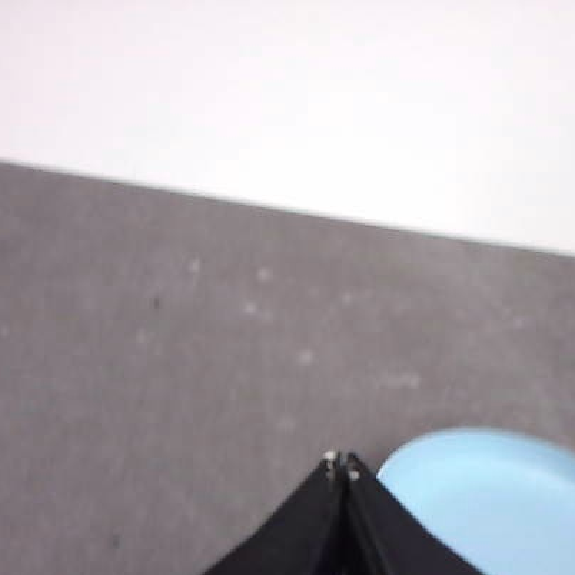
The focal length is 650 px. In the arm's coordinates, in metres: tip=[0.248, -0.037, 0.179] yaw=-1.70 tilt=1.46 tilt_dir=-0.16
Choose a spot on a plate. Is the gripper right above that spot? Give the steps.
Plate: pixel (545, 521)
Where the gripper would land: below the image
Gap right in the image ≈ 0.164 m
Gap up in the image ≈ 0.197 m
Image right, in the arm's axes = (cos(yaw), sin(yaw)) = (cos(-1.70), sin(-1.70)) = (-0.129, -0.992)
Image up, in the arm's axes = (-sin(yaw), cos(yaw)) = (0.992, -0.129)
Move = gap right × image right + gap up × image up = 0.164 × (-0.129, -0.992) + 0.197 × (0.992, -0.129) = (0.174, -0.188) m
Goal = tip + move = (0.248, -0.037) + (0.174, -0.188) = (0.422, -0.225) m
Distance to move = √(0.174² + (-0.188)²) = 0.256 m
Lined up (within 0.02 m)? 0.256 ≥ 0.02, so no
